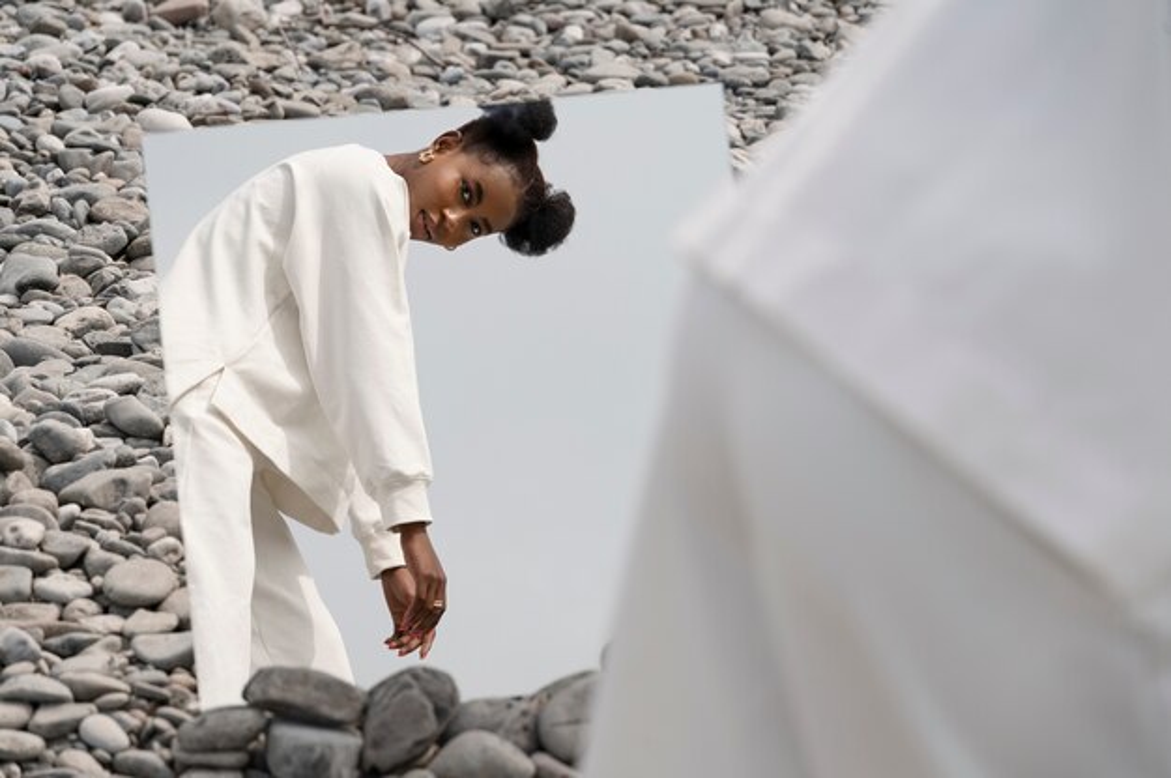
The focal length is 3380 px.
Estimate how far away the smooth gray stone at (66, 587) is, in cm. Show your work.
Endpoints: (33, 583), (92, 593)
Actual size ≈ 8.0 cm
Size in pixels = √((92 - 33)² + (593 - 583)²) = 60 px
Depth = focal length × actual size / size in pixels = 3380 × 8.0 / 60 = 450.7 cm
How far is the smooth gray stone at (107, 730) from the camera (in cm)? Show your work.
Endpoints: (82, 720), (129, 748)
Actual size ≈ 6.8 cm
Size in pixels = √((129 - 82)² + (748 - 720)²) = 55 px
Depth = focal length × actual size / size in pixels = 3380 × 6.8 / 55 = 417.9 cm
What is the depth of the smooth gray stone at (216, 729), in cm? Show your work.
Endpoints: (178, 731), (266, 726)
Actual size ≈ 10.8 cm
Size in pixels = √((266 - 178)² + (731 - 726)²) = 88 px
Depth = focal length × actual size / size in pixels = 3380 × 10.8 / 88 = 414.8 cm
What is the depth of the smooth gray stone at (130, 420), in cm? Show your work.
Endpoints: (108, 401), (161, 437)
Actual size ≈ 9.2 cm
Size in pixels = √((161 - 108)² + (437 - 401)²) = 64 px
Depth = focal length × actual size / size in pixels = 3380 × 9.2 / 64 = 485.9 cm
